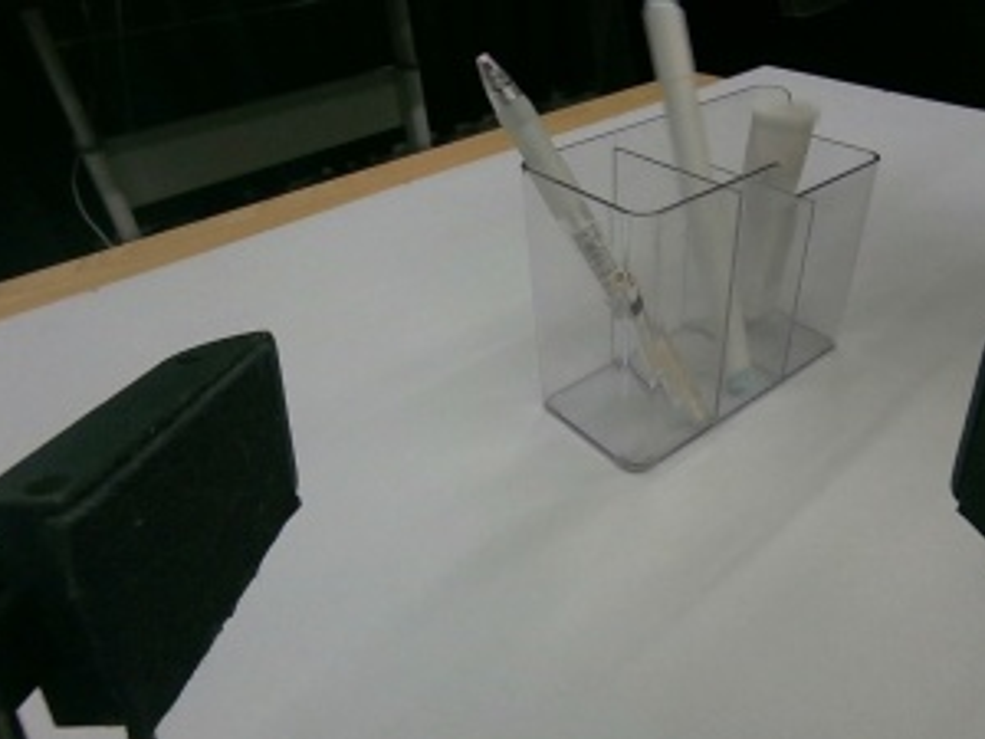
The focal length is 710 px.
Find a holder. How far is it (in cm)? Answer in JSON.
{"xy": [714, 313], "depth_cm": 23.9}
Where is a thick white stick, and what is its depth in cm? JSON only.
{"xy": [776, 172], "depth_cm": 22.5}
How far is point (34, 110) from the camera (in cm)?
140.0
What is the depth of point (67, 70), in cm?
135.7
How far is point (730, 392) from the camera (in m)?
0.273
